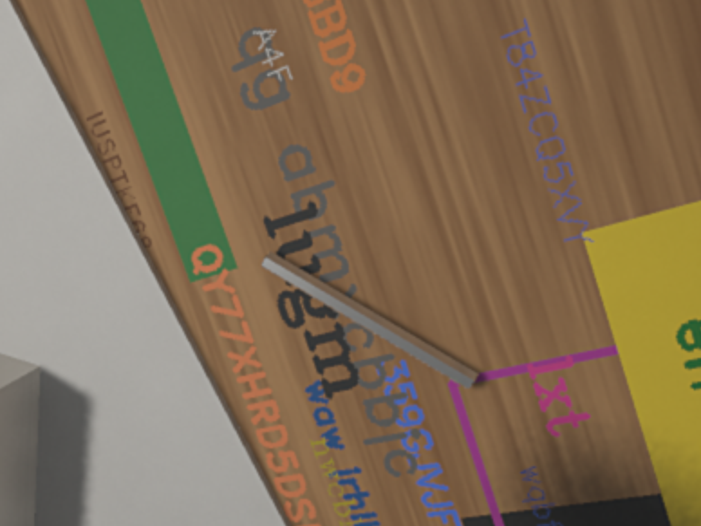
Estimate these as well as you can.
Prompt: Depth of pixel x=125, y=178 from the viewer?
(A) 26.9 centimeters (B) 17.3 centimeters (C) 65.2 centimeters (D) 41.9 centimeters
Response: (B)

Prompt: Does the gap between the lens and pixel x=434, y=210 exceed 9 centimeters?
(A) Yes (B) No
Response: (A)

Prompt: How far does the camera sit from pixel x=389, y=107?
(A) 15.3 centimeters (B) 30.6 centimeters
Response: (A)

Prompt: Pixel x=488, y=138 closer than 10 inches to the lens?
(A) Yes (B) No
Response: (A)

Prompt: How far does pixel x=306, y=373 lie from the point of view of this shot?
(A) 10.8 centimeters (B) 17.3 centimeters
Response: (B)

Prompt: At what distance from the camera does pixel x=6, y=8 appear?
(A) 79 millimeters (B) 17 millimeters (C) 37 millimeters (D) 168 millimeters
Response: (D)

